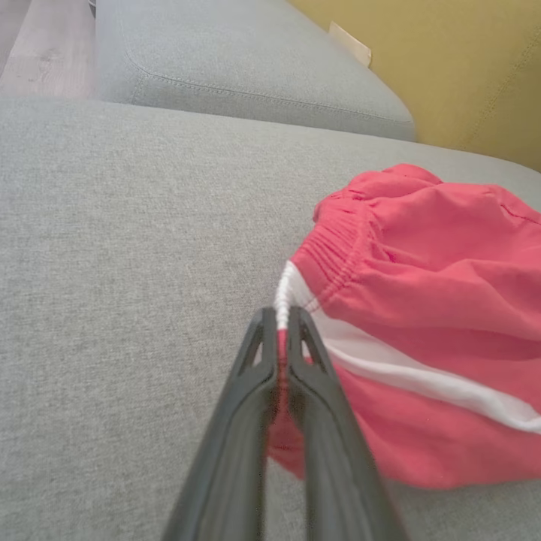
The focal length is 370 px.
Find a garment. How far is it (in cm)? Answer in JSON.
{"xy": [448, 288], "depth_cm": 12.2}
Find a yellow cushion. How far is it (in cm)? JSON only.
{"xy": [502, 68], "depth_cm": 61.4}
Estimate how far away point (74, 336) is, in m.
0.157
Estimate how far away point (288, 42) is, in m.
0.689
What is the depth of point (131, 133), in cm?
28.5
